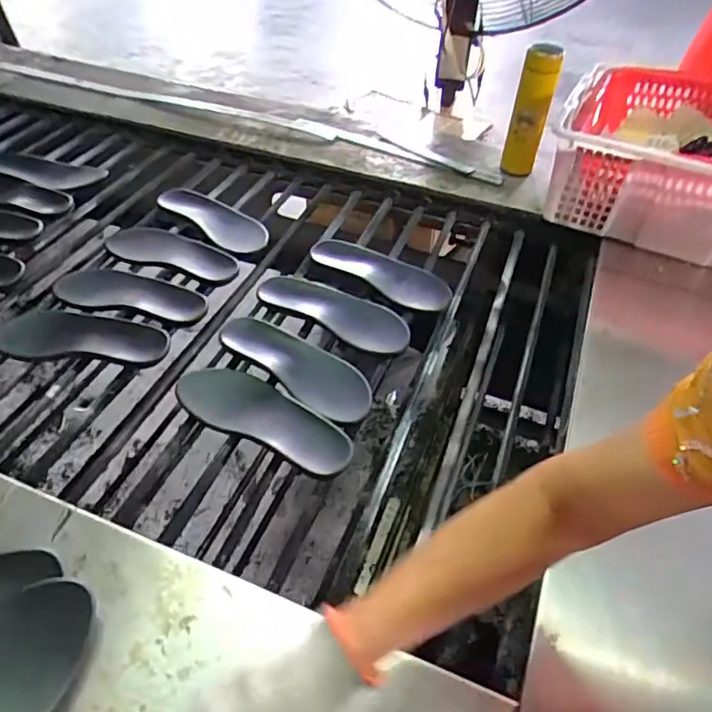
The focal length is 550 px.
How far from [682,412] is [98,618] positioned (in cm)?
51.9

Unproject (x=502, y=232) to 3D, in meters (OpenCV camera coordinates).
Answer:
(0.275, -0.231, 1.030)

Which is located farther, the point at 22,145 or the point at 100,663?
the point at 22,145

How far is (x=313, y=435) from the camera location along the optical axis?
0.669 m

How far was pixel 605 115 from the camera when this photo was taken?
3.397 feet

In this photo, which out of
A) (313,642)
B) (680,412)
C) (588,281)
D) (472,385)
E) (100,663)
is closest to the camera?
(680,412)

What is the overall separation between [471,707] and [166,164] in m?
1.115

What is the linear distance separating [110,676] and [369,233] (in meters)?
0.812

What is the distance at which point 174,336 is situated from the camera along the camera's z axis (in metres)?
0.812

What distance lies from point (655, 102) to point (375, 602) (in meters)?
1.043

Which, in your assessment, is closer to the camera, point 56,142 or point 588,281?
point 588,281

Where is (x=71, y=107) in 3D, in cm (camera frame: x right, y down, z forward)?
(-63.2, -55.1, 122.0)

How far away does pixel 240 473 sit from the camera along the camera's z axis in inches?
56.77

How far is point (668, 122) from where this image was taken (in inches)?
40.45

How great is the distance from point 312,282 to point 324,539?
775 millimetres

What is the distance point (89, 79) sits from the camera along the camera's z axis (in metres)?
1.334

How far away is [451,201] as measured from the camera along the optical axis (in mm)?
1054

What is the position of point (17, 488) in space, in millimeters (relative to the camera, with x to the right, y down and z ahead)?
(-378, 148, 614)

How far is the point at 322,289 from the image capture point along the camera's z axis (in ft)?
2.807

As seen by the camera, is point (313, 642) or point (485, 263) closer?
point (313, 642)

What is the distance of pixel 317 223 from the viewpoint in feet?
3.945

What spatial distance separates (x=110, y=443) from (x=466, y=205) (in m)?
0.796

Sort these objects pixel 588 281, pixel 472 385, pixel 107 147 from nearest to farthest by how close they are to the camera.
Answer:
pixel 472 385
pixel 588 281
pixel 107 147
